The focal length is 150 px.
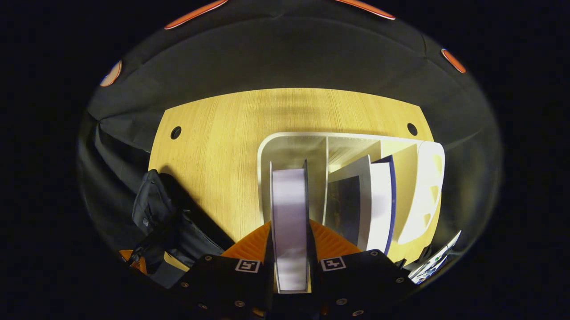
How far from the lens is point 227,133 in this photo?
14.25 inches

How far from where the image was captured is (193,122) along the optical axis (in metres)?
0.38

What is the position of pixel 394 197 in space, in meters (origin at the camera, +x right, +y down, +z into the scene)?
(0.108, 0.038, 0.109)

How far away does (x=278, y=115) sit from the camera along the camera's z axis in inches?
14.59

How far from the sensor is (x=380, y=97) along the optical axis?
0.38 m

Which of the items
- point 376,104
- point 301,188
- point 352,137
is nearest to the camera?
point 301,188

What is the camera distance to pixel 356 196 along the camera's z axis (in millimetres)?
144

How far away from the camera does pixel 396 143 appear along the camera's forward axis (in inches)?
7.14

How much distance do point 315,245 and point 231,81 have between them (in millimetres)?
437

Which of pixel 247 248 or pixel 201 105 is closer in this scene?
pixel 247 248

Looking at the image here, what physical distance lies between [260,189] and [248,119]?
0.27 metres

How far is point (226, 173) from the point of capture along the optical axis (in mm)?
338

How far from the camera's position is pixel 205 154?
0.35 metres

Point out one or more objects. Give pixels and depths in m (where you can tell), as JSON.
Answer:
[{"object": "wooden table", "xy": [213, 151], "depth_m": 0.352}, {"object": "thick grey-covered book", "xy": [289, 213], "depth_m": 0.127}, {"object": "schoolbag", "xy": [156, 213]}, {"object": "white bookshelf", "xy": [425, 186]}]

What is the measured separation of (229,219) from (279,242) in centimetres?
25.2

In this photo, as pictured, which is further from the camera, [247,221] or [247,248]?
[247,221]

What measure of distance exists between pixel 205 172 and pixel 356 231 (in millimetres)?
370

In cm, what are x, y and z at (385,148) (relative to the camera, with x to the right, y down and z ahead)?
(17.1, -2.9, 20.3)
